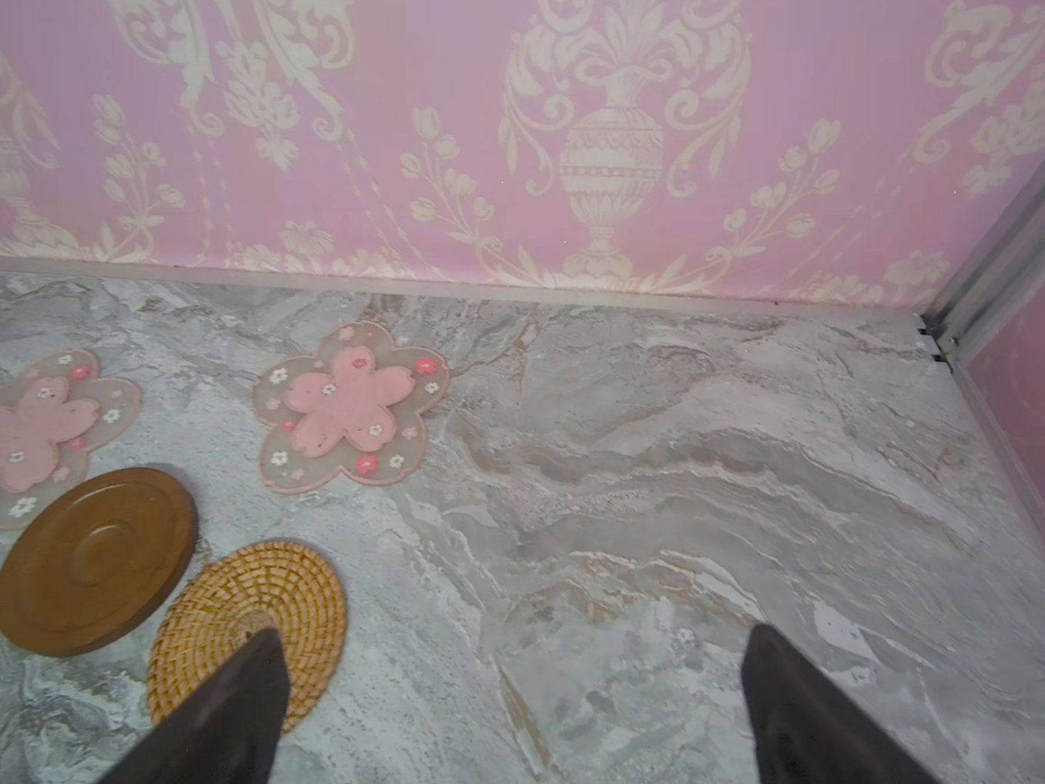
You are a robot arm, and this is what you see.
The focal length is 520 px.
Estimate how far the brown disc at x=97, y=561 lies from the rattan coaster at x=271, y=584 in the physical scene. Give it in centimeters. 11.5cm
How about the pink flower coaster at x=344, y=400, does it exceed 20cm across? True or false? false
